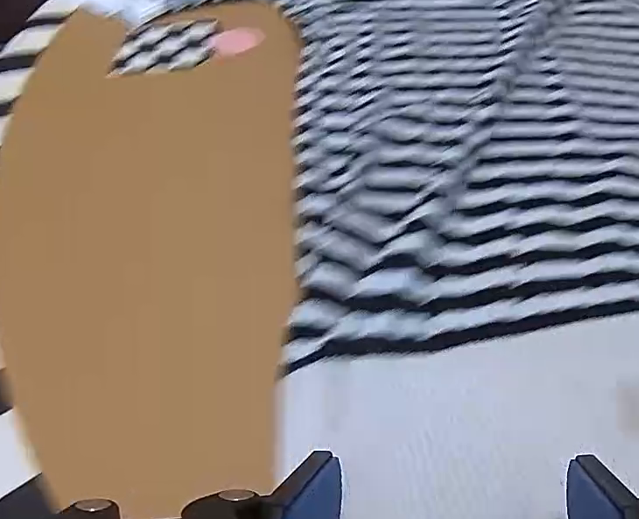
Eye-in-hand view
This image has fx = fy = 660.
Question: If you stretched a string from the point at (53, 192) straight to the point at pixel (132, 262), how long would it be? I need it in mm. Answer in a sentence.
Answer: The vector from the point at (53, 192) to the point at pixel (132, 262) has a length of 62 millimeters.

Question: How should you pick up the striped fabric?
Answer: Pinch a raised fold gently between your fingers and lift slowly so it doesn't snag.

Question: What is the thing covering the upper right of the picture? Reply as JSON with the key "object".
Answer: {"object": "striped fabric"}

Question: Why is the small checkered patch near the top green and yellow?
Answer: It isn't; it's black and white.

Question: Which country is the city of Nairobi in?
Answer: Nairobi is in Kenya.

